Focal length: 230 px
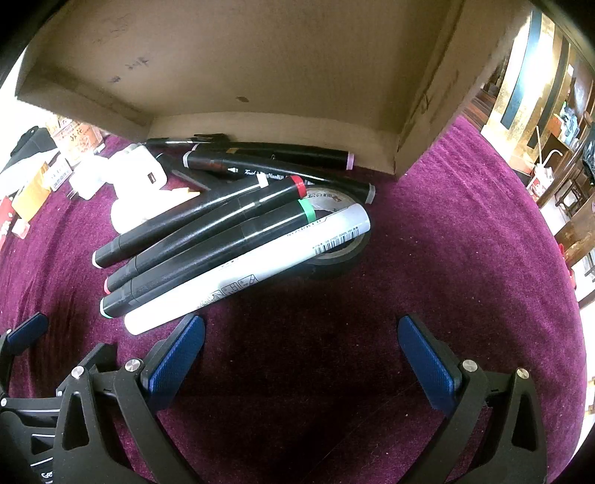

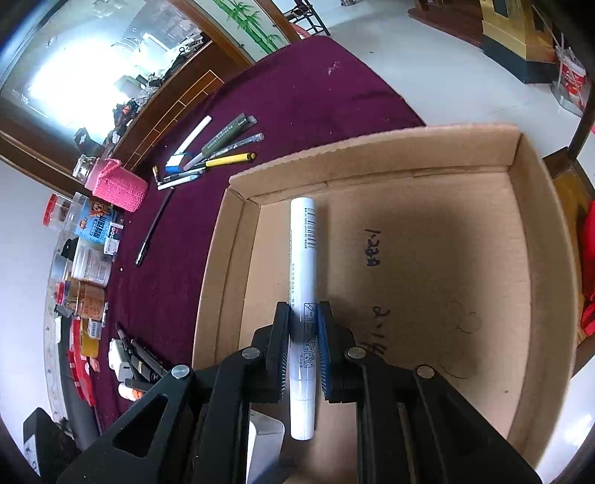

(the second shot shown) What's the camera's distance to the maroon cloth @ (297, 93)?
That's 9.2 inches.
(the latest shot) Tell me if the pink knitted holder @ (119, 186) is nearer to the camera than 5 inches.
no
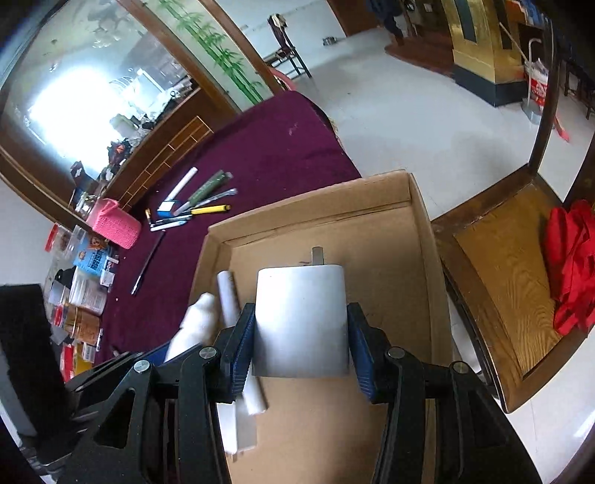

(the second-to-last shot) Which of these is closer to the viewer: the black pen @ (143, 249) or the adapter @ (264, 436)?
The adapter is nearer the lens.
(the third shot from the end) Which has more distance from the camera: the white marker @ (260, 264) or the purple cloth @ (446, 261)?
the purple cloth
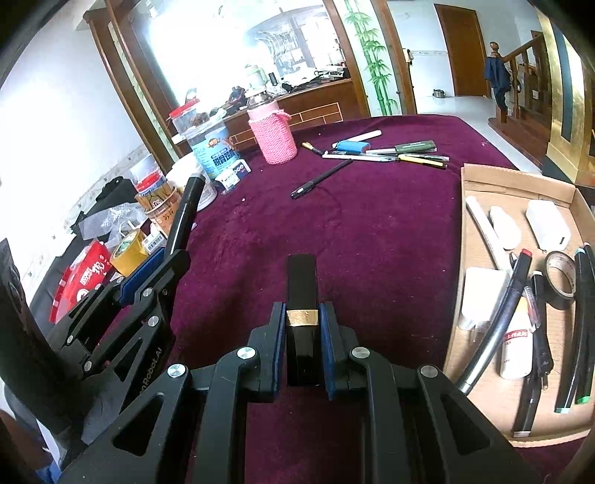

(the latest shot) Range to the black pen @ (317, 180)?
Maybe 14.7 inches.
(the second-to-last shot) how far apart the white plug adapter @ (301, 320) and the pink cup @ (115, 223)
Looks like 20.3 inches.
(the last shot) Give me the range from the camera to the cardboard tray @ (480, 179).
Somewhere near 8.7 inches.
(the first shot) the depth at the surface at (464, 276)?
Looks like 4.8 inches.
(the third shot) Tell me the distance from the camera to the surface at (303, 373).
3.6 inches.
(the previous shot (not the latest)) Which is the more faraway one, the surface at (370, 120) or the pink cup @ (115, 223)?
The surface at (370, 120) is further.
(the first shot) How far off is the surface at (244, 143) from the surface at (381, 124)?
Somewhere around 4.4 inches.
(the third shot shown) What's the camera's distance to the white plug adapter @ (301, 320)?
Roughly 4.0 inches from the viewpoint.
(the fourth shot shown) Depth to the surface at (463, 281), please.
6.1 inches from the camera.
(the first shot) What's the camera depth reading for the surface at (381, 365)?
I'd estimate 3.9 inches.
